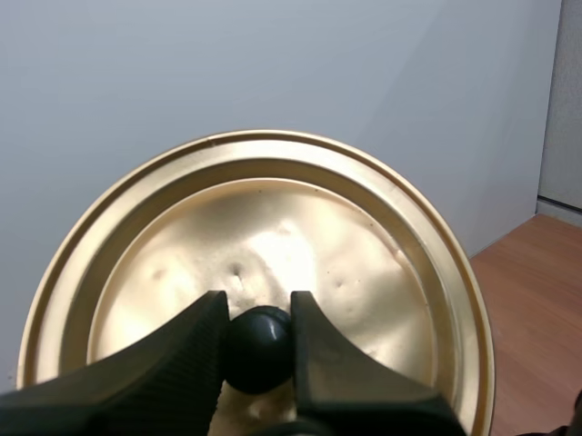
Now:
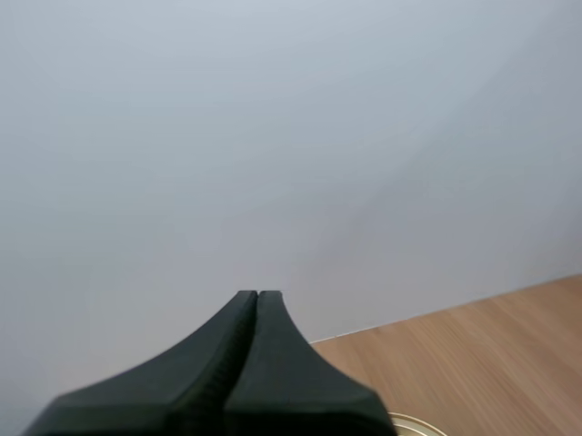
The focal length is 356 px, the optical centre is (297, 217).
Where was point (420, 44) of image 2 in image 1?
[309, 86]
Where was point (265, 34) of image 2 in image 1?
[125, 121]
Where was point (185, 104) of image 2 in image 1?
[44, 225]
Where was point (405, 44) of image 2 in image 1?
[293, 90]
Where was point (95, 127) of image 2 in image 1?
out of view
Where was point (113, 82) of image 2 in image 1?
out of view
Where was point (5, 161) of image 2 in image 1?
out of view
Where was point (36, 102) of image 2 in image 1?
out of view
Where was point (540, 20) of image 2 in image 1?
[421, 37]
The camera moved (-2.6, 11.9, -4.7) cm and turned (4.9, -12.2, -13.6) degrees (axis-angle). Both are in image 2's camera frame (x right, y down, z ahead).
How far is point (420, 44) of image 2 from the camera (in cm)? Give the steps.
Same point in image 1: (309, 86)
Lens distortion: small
Corrected for the turn = (309, 86) rotated by (-4.9, 12.2, 13.6) degrees = (412, 131)
Parallax in y = 131 - 44 = 87 px
Pixels from centre = 131 - 217 = -86 px
Depth = (focal length * move down - pixels from centre * move ahead) / parallax = (356 * 11.9 - (-86) * (-4.7)) / 87 = (4236.4 - 404.2) / 87 = 3832.2 / 87 = 44.0 cm
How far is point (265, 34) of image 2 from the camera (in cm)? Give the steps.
Same point in image 1: (125, 121)
Lens distortion: small
Corrected for the turn = (125, 121) rotated by (-4.9, 12.2, 13.6) degrees = (234, 132)
Parallax in y = 132 - 34 = 98 px
Pixels from centre = 132 - 217 = -85 px
Depth = (focal length * move down - pixels from centre * move ahead) / parallax = (356 * 11.9 - (-85) * (-4.7)) / 98 = (4236.4 - 399.5) / 98 = 3836.9 / 98 = 39.2 cm
